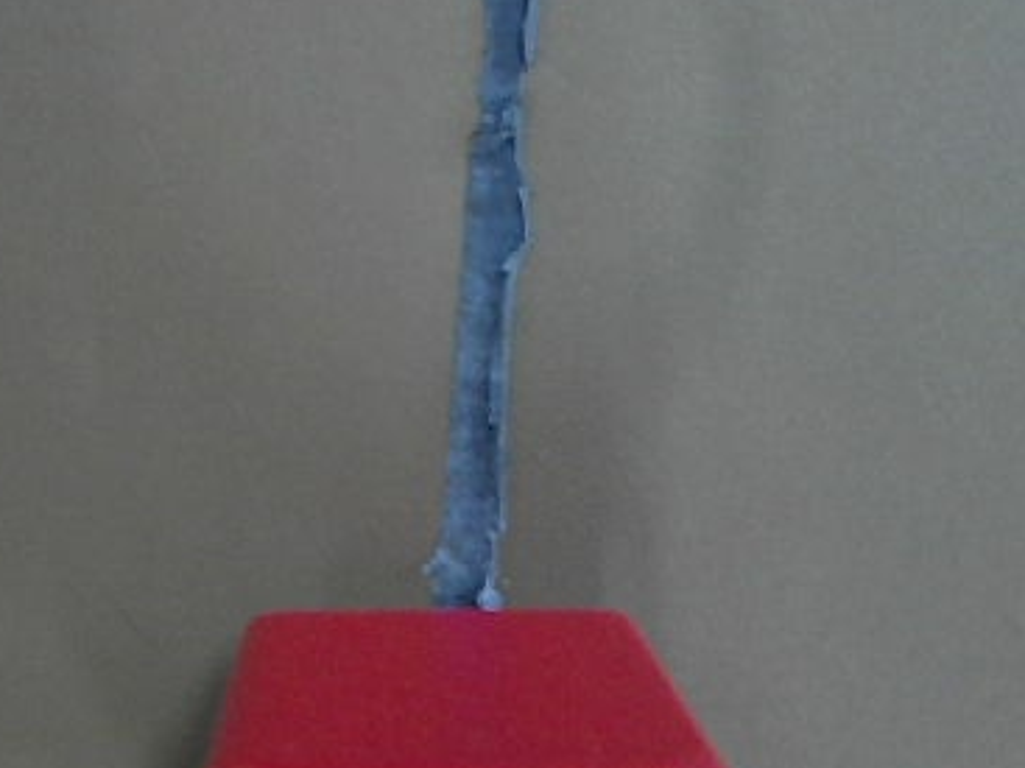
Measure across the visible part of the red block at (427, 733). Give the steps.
Actual size ≈ 4.9 cm
Opposite edges: (219, 733), (702, 733)
Apparent size = 702 - 219 = 483 px
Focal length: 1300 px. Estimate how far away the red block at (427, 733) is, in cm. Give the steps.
Depth = focal length · actual size / apparent size = 1300 · 4.9 / 483 = 13.2 cm
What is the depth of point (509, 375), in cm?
18.0
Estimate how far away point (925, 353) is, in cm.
18.1
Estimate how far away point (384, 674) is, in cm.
14.5
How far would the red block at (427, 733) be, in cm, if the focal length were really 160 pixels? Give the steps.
Depth = focal length · actual size / apparent size = 160 · 4.9 / 483 = 1.6 cm
